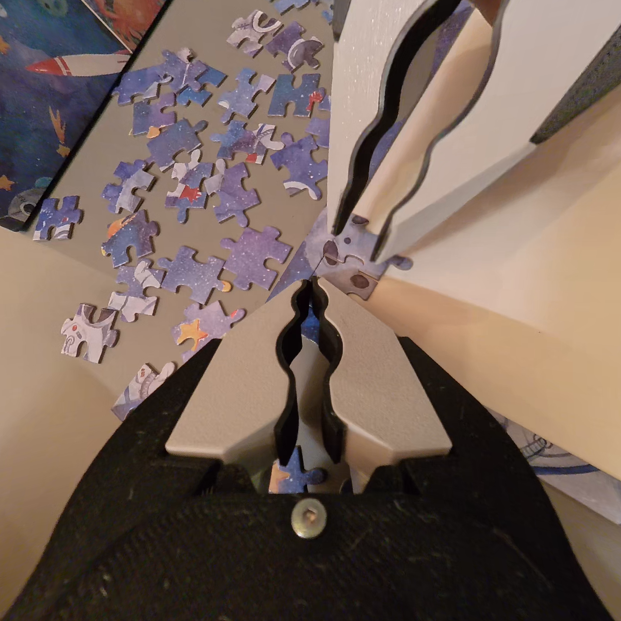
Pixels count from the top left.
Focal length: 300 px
Give me the range from the camera to the rocket located at (82,65). Reply in plain English.
Answer: 20.3 cm or so.
Give me the range from the camera to the spot at pixel (506,98). Reply in plain English.
Answer: 8.0 cm or so.
Give me the range from the camera to the spot at pixel (26,189). Reply in plain English.
Answer: 19.9 cm or so.
Give me the range from the camera to the spot at pixel (448,74). Reply in plain English.
Answer: 16.7 cm or so.
